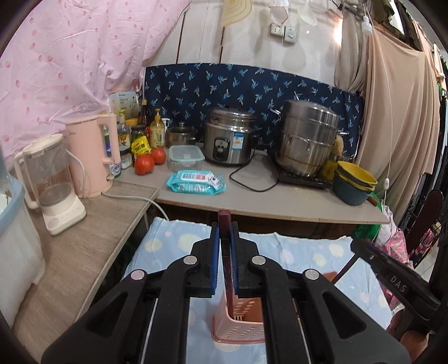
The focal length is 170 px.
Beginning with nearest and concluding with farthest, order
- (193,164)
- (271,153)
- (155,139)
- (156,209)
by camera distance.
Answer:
(156,209)
(193,164)
(155,139)
(271,153)

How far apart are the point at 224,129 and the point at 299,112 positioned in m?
0.33

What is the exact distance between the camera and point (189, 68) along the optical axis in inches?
32.93

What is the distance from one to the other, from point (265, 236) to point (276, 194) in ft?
0.74

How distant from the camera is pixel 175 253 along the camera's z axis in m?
0.37

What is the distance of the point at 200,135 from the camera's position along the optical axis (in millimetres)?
1027

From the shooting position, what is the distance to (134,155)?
0.67 m

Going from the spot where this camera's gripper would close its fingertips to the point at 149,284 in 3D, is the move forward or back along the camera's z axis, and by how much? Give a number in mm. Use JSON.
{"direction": "back", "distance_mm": 68}

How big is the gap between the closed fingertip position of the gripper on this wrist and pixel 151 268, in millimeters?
288

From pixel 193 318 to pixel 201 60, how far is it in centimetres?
122.3

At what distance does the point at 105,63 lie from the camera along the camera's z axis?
1.712 ft

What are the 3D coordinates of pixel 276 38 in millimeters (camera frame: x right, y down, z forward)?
(337, -931, 786)

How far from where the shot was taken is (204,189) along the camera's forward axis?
580mm

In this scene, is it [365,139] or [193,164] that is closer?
[193,164]

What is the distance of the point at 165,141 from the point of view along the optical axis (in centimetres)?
91.7

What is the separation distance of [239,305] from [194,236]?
237 millimetres

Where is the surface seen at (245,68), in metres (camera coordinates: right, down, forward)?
(0.115, -0.635, 0.818)

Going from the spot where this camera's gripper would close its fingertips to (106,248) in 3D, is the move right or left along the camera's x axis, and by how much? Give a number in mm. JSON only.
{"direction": "left", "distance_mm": 257}

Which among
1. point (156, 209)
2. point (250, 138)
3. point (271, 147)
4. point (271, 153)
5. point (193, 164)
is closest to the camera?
point (156, 209)

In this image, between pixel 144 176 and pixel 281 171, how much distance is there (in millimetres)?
582

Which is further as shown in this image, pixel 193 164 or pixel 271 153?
pixel 271 153

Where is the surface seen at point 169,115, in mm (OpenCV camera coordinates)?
(-358, -422, 1012)

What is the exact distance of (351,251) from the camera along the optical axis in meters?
0.16

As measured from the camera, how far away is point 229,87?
0.88 metres

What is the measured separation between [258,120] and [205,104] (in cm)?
32.8

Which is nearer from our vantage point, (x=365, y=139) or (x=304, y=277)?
(x=304, y=277)

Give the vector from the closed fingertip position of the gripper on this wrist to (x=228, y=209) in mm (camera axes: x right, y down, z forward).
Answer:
(11, 49, 402)
